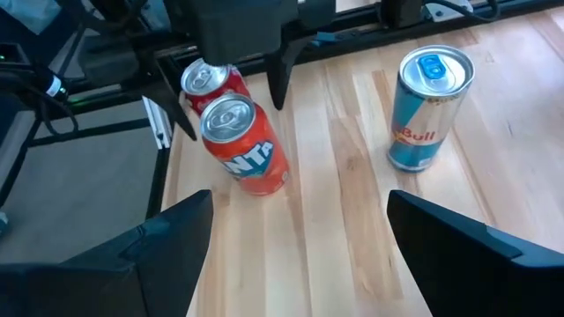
How wide is the blue can at <427, 110> where the fingers would close on it?
a) 1.3 in
b) 2.1 in
=> b
What depth does the camera see the orange can at <242, 144> at?
a) 5.9 in
b) 16.8 in
c) 9.9 in
=> c
How much distance separates the camera from the blue can at <427, 110>?
a) 8.7 in
b) 13.5 in
=> a
